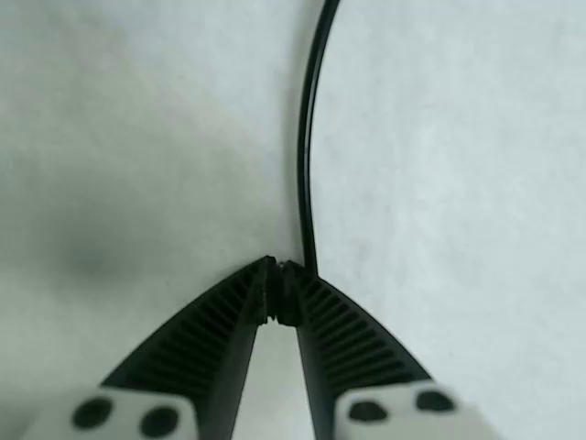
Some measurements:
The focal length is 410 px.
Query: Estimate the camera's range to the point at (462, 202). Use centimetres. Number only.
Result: 12.9
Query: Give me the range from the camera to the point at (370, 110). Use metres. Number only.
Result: 0.117
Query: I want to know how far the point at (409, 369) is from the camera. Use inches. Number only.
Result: 3.4
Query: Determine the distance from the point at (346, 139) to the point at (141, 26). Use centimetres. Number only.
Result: 6.1
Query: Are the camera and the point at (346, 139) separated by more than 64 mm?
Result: yes
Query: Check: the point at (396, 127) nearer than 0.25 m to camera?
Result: yes
